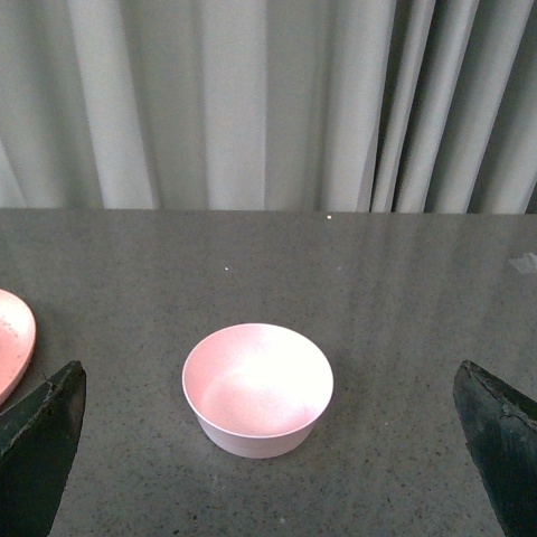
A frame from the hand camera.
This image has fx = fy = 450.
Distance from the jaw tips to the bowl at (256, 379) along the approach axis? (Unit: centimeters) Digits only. 23.6
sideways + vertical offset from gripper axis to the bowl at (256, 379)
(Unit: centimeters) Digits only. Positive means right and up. (1.3, -22.6)
